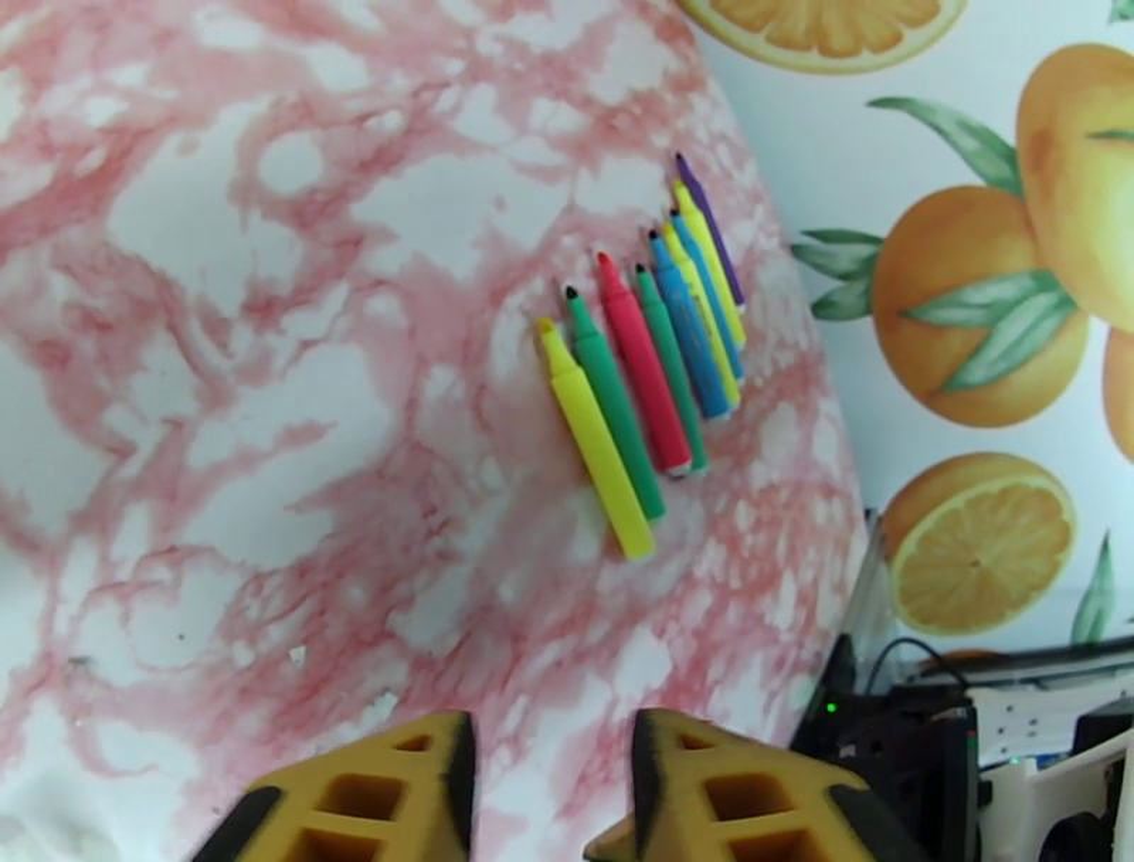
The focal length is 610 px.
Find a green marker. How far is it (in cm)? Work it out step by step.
Pixel: (655, 312)
Opposite edges: (640, 264), (704, 466)
Size in the image = √((704 − 640)² + (466 − 264)²) = 212 px
Physical size ≈ 11.8 cm
Distance = focal length × physical size / size in the image = 610 × 11.8 / 212 = 34.0 cm
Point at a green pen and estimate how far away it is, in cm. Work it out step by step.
Pixel: (593, 348)
Opposite edges: (565, 287), (663, 514)
Size in the image = √((663 − 565)² + (514 − 287)²) = 247 px
Physical size ≈ 11.9 cm
Distance = focal length × physical size / size in the image = 610 × 11.9 / 247 = 29.4 cm
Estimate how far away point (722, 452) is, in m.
0.38
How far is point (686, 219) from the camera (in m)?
0.37
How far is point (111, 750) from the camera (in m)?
0.12
